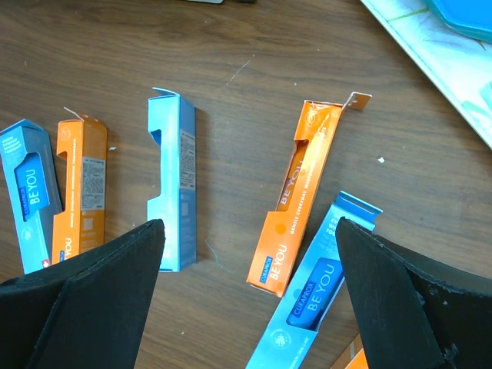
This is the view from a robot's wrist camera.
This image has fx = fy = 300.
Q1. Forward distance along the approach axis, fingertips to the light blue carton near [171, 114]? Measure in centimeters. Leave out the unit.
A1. 14

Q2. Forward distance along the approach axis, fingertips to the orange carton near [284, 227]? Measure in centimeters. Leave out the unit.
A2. 5

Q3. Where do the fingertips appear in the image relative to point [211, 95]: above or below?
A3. below

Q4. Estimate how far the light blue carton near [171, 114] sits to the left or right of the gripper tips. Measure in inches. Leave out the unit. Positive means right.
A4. -3

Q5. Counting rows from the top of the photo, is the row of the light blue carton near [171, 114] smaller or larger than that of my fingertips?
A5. smaller

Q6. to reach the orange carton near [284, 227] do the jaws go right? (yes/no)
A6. yes

